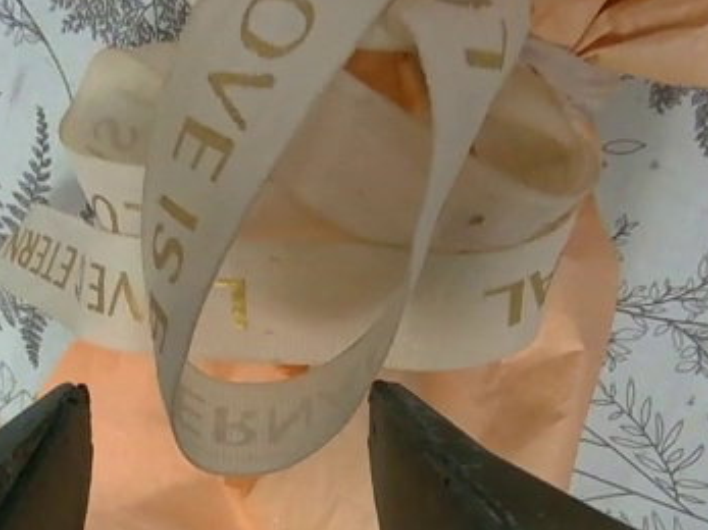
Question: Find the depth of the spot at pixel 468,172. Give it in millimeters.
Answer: 147 mm, roughly.

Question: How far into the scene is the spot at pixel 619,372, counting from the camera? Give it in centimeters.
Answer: Its depth is about 23.3 cm.

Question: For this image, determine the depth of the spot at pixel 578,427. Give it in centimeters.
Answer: Around 18.9 cm.

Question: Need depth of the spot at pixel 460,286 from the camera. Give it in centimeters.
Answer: The camera is 15.7 cm from the spot at pixel 460,286.

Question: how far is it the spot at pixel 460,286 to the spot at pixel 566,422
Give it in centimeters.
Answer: I'd say 4.9 cm.

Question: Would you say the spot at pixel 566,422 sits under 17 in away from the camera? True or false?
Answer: True

